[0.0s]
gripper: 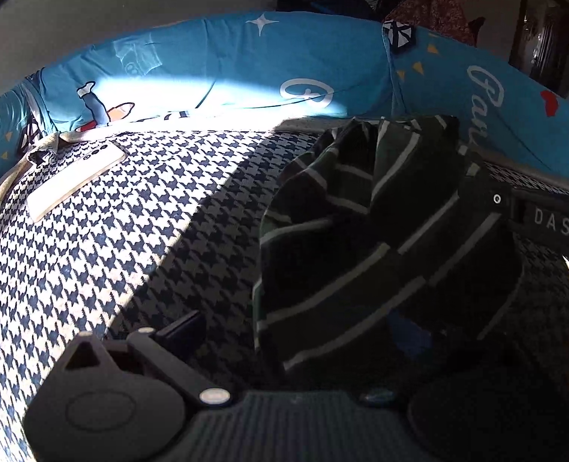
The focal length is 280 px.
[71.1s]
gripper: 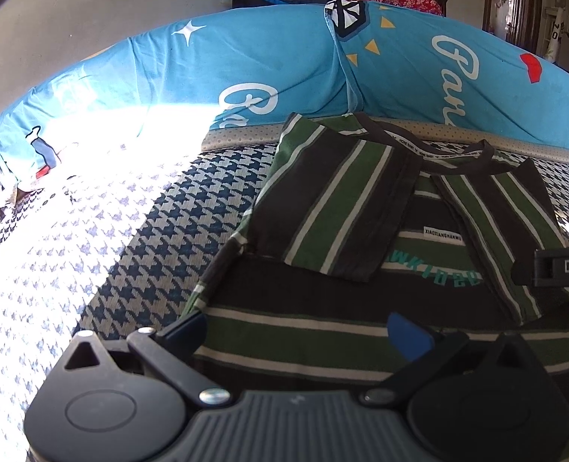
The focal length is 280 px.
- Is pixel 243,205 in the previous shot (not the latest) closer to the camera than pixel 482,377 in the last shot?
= No.
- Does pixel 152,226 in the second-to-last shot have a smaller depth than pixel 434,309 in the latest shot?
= No.
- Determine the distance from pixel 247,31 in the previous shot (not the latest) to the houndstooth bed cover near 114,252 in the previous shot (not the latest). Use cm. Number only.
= 34.3
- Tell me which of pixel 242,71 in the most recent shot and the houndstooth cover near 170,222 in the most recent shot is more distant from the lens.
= pixel 242,71 in the most recent shot
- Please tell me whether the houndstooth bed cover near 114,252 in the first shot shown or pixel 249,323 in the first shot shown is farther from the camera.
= houndstooth bed cover near 114,252 in the first shot shown
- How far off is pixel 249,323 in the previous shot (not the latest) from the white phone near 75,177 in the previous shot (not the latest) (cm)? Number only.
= 31.8
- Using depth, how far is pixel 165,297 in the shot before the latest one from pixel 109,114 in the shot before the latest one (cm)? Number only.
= 39.6
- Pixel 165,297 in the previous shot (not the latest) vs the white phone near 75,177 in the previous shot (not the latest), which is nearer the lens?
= pixel 165,297 in the previous shot (not the latest)
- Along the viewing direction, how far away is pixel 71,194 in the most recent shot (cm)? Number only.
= 31.5
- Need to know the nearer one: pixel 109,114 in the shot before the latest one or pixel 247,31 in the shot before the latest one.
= pixel 247,31 in the shot before the latest one
